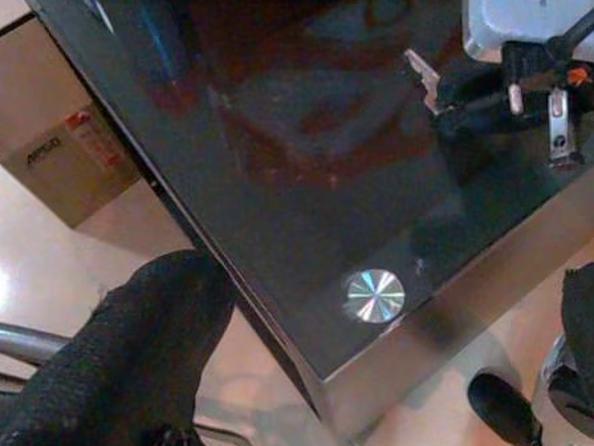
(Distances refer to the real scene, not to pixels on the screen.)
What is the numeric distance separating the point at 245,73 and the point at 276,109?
37mm

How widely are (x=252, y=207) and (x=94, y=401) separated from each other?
0.252 m

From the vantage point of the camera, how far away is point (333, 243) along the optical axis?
0.294 meters

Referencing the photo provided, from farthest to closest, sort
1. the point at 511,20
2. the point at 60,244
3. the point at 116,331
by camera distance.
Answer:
1. the point at 60,244
2. the point at 511,20
3. the point at 116,331

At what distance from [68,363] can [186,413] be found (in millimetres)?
23

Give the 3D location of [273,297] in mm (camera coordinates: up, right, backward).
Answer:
(-41, -12, -285)

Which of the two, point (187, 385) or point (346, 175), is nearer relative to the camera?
point (187, 385)

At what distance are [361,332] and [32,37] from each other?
2.589 ft

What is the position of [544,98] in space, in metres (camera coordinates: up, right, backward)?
(0.052, 0.104, -0.216)

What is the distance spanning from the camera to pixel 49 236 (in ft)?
3.022

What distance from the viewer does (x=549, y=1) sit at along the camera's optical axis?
177mm

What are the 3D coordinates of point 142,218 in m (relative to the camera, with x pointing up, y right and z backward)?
(0.006, -0.277, -0.984)

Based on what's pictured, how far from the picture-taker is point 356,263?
0.941 ft

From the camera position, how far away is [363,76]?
1.125 feet

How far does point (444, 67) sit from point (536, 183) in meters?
0.099

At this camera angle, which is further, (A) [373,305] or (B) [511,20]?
(A) [373,305]

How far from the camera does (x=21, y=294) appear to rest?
88.7 centimetres

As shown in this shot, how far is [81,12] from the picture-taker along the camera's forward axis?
0.399 metres

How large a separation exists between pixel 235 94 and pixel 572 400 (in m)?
0.374

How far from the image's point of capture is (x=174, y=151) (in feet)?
1.107

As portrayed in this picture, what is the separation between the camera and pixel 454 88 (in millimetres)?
283

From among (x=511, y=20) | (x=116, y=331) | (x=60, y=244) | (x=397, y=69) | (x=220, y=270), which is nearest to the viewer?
(x=116, y=331)

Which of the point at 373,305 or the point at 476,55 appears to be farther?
the point at 373,305
